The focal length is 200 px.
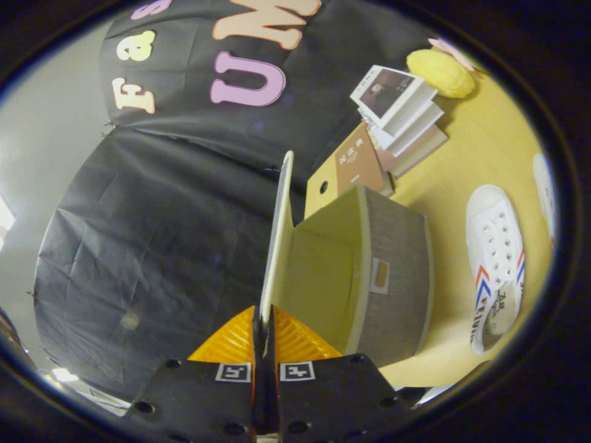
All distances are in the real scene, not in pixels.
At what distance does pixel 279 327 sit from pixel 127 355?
1.018m

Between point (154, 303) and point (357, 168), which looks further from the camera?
point (154, 303)

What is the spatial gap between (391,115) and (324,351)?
1.358ft

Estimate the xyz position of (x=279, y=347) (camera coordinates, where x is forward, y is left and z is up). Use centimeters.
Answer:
(8.4, 0.6, -7.4)

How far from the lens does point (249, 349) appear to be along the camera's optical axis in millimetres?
81

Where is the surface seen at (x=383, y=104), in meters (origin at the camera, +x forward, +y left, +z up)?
(0.331, -0.201, 0.285)

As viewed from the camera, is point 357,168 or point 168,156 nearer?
point 357,168

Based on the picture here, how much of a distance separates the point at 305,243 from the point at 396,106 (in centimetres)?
37.0

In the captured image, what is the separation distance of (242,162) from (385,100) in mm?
859

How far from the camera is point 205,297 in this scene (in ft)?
2.423

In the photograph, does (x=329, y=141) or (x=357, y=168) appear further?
(x=329, y=141)

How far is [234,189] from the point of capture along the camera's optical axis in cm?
98.1

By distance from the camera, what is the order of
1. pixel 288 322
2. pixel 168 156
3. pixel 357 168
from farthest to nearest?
pixel 168 156
pixel 357 168
pixel 288 322

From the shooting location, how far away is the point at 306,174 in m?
1.115

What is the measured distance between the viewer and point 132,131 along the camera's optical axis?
853mm

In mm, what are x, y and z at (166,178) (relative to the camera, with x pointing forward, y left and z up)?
(869, 653, 265)

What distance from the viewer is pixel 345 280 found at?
1.342 ft

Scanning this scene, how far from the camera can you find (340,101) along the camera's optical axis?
68.7cm

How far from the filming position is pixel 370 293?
0.584 feet

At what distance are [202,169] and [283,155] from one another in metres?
0.435

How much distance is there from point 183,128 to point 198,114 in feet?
0.541

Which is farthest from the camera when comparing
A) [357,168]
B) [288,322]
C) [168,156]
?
[168,156]

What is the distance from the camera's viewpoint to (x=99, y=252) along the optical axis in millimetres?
600
